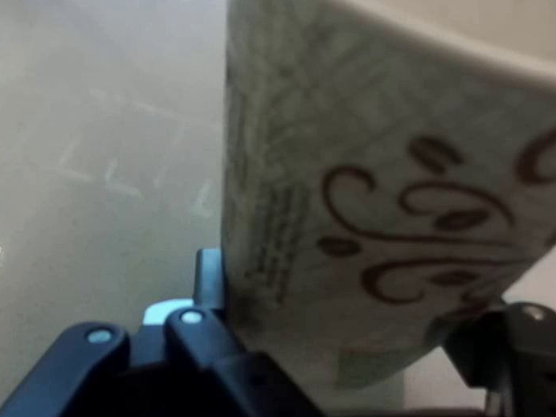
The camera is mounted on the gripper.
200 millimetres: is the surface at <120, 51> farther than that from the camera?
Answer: Yes
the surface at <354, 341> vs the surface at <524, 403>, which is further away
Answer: The surface at <354, 341>
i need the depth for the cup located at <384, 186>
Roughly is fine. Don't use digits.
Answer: Eighty-seven millimetres
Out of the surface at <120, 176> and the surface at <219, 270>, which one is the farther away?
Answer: The surface at <120, 176>
